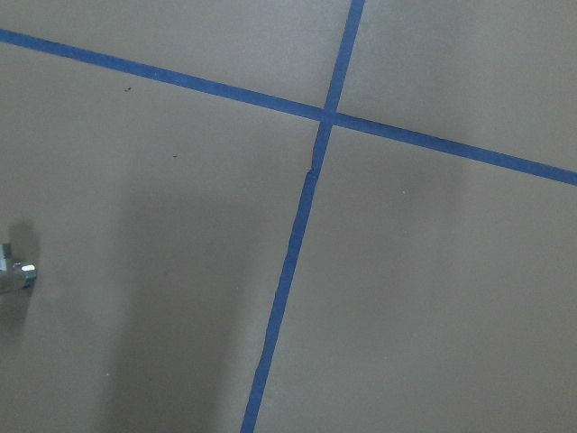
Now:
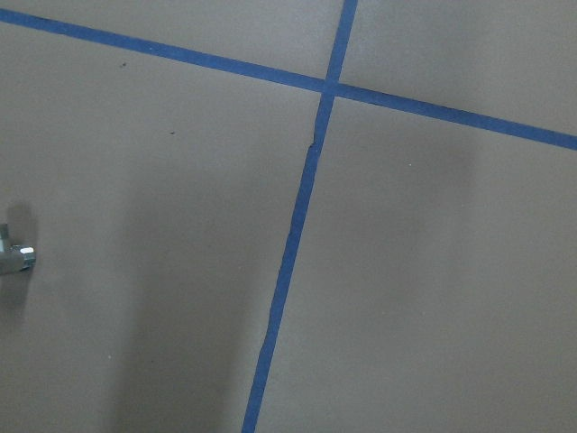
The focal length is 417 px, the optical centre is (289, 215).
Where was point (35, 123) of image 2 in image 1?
[40, 143]
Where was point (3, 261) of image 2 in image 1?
[5, 279]
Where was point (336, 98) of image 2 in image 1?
[334, 127]
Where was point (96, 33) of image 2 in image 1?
[102, 58]
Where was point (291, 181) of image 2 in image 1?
[289, 205]
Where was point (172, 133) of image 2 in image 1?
[174, 157]
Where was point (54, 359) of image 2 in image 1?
[52, 376]
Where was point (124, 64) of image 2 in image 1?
[129, 88]
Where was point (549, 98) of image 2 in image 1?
[535, 132]
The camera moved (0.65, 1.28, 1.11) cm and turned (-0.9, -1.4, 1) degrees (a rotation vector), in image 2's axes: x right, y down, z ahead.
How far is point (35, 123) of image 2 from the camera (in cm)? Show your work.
Match in image 1: (40, 143)
Lens distortion: small
Without the rotation = (40, 143) rotated by (0.9, 1.4, -1) degrees = (52, 142)
Disparity in y = 142 - 123 = 19 px
Pixels from centre = 142 - 215 = -73 px
Depth = (focal length * move down - pixels from centre * move ahead) / disparity = (417 * 1.28 - (-73) * 1.11) / 19 = (533.76 - (-81.03)) / 19 = 614.79 / 19 = 32.4 cm
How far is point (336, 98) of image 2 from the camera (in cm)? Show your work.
Match in image 1: (334, 127)
Lens distortion: small
Without the rotation = (334, 127) rotated by (0.9, 1.4, -1) degrees = (343, 119)
Disparity in y = 119 - 98 = 21 px
Pixels from centre = 119 - 215 = -96 px
Depth = (focal length * move down - pixels from centre * move ahead) / disparity = (417 * 1.28 - (-96) * 1.11) / 21 = (533.76 - (-106.56)) / 21 = 640.32 / 21 = 30.5 cm
